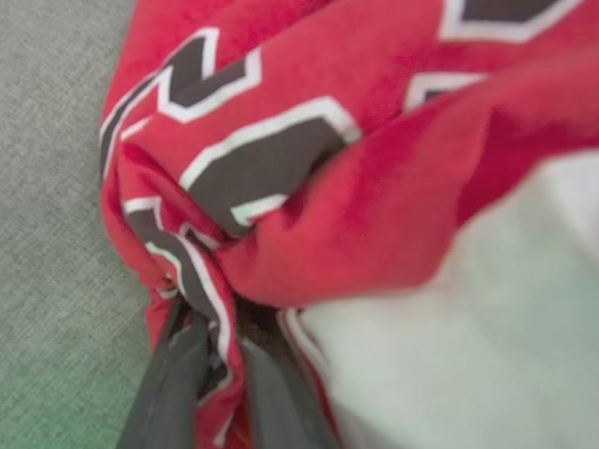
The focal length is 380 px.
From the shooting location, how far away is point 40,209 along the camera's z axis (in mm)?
103

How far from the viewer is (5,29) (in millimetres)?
121

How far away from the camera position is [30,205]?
0.340 ft

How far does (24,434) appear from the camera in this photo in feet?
0.284

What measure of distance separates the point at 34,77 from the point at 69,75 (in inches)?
0.54

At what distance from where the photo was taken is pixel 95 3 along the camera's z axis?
12.5cm

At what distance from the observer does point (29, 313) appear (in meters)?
0.095

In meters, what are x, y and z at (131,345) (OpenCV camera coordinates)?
(-0.044, 0.032, 0.094)

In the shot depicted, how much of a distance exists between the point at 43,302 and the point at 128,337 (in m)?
0.028

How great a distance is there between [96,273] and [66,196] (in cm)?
2.7

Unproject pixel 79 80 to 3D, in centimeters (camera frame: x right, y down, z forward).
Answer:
(-7.4, -4.9, 11.6)

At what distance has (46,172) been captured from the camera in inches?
4.20

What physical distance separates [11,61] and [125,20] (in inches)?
1.75

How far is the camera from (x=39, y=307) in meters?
0.096

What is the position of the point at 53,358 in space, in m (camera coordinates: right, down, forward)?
(-0.066, 0.037, 0.092)

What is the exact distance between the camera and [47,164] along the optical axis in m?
0.107

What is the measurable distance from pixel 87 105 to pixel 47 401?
0.091 m
